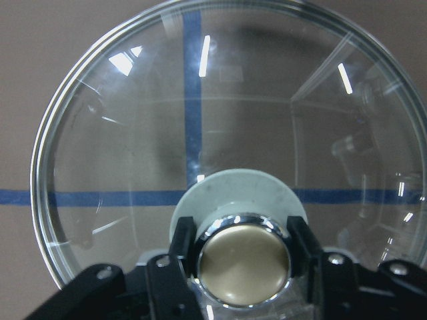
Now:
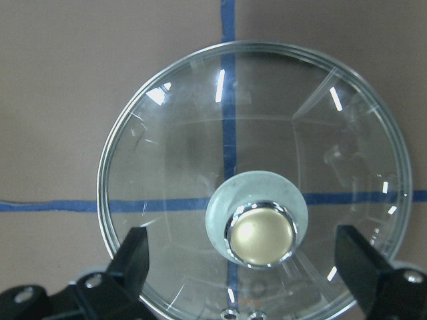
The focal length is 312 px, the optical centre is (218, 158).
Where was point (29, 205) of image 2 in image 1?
out of view
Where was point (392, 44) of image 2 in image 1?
out of view
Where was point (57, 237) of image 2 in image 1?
out of view
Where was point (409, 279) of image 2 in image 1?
on the gripper
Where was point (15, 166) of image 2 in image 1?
out of view
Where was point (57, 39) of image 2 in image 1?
out of view
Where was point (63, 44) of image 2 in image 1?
out of view
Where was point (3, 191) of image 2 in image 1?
out of view
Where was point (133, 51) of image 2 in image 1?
out of view
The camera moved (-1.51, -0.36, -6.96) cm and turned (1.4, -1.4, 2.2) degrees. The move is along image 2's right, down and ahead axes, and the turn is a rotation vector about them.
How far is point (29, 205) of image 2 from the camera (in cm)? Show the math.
In image 1: out of view, so can't triangulate
Depth by eye ≈ 27.2 cm
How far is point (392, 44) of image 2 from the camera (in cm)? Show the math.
In image 1: out of view, so can't triangulate
Depth by eye ≈ 24.6 cm
